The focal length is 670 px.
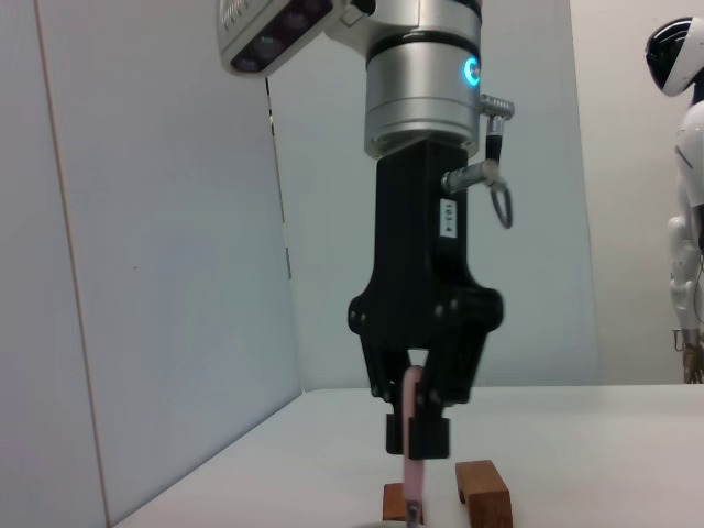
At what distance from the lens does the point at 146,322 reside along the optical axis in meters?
0.644

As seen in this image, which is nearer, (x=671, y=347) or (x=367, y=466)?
(x=367, y=466)

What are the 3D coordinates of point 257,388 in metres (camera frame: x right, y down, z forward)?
(-0.108, 0.152, 0.835)

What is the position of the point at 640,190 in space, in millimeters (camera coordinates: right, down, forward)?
(983, -252, 2244)

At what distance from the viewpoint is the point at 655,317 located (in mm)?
2290

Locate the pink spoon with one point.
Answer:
(413,463)

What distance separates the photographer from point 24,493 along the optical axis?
501 mm

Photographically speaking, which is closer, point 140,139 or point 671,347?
point 140,139

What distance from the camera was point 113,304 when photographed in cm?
60.4

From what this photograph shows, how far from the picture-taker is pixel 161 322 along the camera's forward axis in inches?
26.13

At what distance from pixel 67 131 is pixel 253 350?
1.198 feet

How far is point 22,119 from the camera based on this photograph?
52.2cm

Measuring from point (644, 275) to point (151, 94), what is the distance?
6.593ft

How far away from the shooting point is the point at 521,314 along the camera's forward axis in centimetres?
86.9

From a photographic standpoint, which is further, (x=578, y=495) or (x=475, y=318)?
(x=578, y=495)

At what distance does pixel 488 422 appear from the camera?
72.5 cm

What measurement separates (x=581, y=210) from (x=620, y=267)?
5.201 feet

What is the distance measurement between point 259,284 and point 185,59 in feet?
0.933
